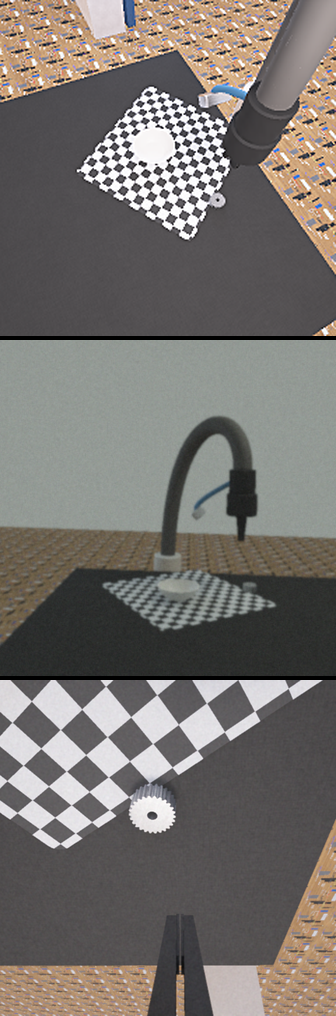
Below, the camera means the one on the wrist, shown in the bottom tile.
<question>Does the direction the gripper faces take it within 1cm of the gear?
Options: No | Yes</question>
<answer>No</answer>
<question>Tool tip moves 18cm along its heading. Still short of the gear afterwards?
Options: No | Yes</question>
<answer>No</answer>
